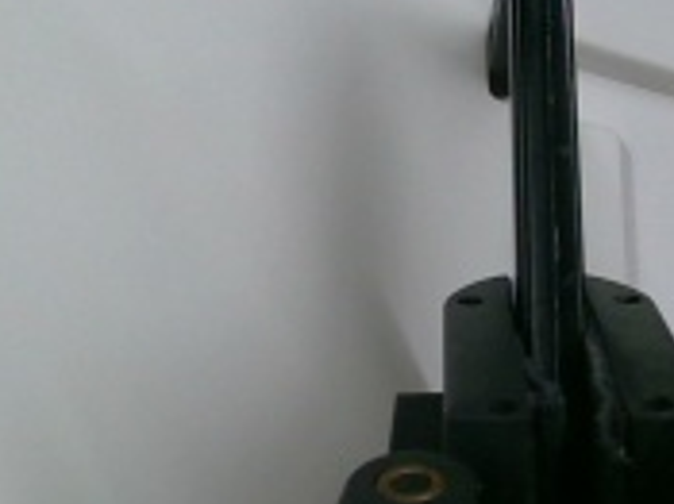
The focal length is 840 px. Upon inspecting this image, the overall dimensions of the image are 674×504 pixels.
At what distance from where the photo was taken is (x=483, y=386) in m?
0.081

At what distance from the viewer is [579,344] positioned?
0.091 metres

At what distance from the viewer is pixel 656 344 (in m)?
0.085

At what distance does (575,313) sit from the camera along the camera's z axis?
0.303 ft

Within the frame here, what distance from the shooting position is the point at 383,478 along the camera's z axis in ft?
0.232

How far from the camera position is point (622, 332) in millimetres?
88

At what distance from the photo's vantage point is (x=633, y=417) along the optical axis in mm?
72

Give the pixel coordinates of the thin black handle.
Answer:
[537,117]
